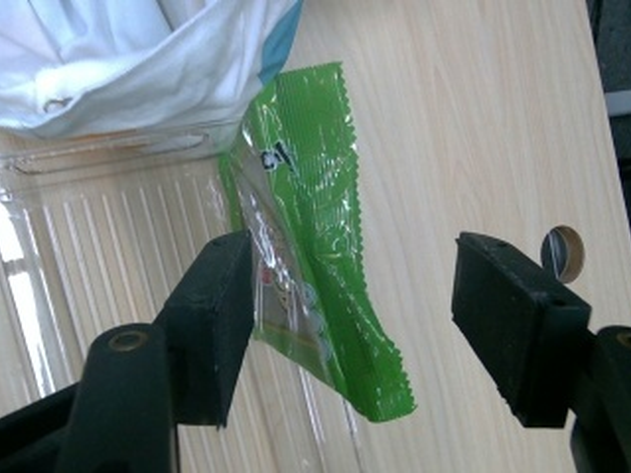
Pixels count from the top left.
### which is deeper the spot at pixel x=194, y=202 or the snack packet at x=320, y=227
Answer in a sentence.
The spot at pixel x=194, y=202 is the farther one.

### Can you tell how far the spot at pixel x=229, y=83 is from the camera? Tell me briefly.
7.7 inches, roughly.

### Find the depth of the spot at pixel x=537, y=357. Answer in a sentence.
I'd estimate 2.9 inches.

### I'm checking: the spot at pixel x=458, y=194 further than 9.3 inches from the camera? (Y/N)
Y

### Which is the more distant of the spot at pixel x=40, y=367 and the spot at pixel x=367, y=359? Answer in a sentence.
It would be the spot at pixel x=40, y=367.

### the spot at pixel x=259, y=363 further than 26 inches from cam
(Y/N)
N

